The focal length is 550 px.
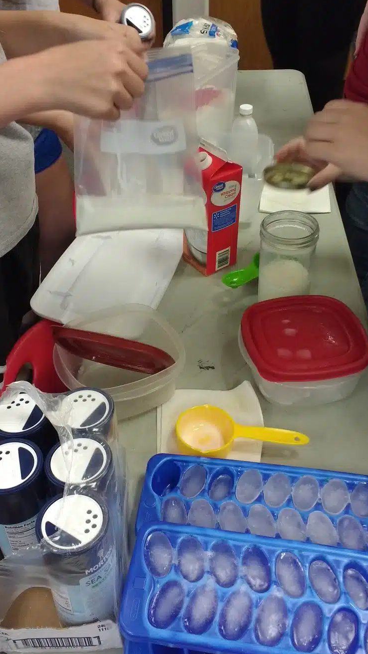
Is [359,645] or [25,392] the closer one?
[359,645]

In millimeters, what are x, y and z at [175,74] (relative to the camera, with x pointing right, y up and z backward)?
(-10, 293, -632)

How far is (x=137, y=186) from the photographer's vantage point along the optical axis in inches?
28.1

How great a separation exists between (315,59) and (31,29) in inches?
44.6

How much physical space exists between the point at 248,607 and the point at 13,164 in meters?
0.55

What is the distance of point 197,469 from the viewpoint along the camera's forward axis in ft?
1.76

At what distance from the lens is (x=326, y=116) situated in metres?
0.65

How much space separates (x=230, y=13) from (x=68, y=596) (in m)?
2.66

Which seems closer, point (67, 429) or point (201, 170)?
point (67, 429)

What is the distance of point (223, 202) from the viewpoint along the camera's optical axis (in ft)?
2.49

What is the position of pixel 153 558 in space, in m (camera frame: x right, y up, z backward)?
(-0.02, -0.19, -0.45)

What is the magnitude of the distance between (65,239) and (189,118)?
1.38 feet

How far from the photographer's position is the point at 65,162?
110 centimetres

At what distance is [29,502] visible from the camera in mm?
406

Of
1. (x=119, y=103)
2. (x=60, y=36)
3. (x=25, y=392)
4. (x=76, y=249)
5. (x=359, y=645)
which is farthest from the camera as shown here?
(x=76, y=249)

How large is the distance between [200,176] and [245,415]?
309 millimetres

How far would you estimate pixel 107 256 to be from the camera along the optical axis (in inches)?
33.0

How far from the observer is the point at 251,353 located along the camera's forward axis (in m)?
0.64

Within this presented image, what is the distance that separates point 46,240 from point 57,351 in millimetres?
428

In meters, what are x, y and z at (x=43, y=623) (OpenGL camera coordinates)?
(-0.11, -0.23, -0.43)

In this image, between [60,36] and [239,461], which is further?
[60,36]

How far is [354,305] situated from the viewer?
2.47ft

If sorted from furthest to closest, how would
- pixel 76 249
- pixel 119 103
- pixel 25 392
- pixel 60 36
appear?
pixel 76 249
pixel 60 36
pixel 119 103
pixel 25 392
